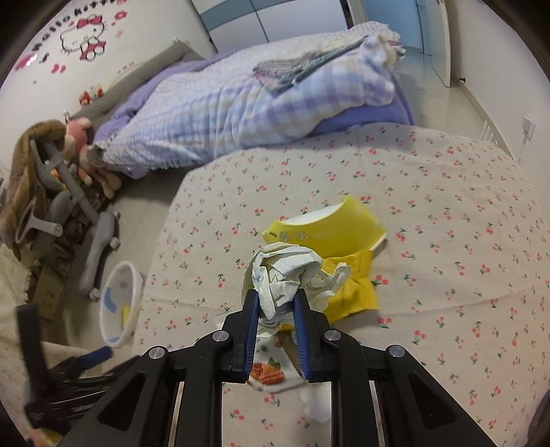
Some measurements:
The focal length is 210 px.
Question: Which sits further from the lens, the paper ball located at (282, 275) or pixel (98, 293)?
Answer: Pixel (98, 293).

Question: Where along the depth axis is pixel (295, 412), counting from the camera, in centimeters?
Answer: About 16.2cm.

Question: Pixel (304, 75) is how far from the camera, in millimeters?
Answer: About 274mm.

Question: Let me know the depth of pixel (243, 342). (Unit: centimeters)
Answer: About 7.5cm.

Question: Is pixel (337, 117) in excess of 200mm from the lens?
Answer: Yes.

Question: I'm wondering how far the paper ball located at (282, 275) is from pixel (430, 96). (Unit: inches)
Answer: About 68.4in.

